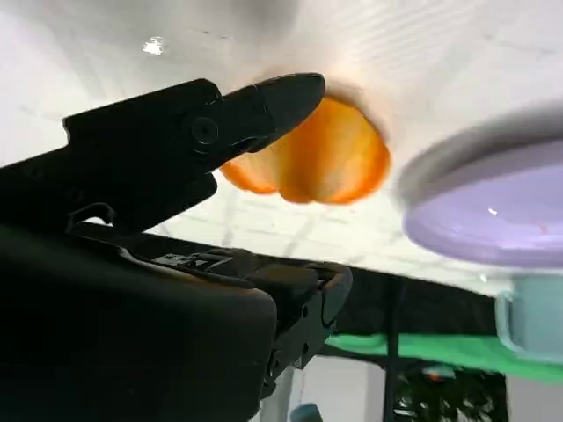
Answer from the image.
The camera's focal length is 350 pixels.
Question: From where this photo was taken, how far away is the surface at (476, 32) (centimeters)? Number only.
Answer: 13.8

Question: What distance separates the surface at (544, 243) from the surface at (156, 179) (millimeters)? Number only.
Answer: 332

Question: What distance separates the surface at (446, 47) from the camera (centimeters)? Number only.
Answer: 14.7

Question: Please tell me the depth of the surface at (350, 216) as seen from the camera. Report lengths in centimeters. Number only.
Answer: 34.1

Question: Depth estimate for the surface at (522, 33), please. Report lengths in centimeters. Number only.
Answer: 13.6

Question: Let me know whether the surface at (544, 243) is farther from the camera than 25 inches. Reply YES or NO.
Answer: NO

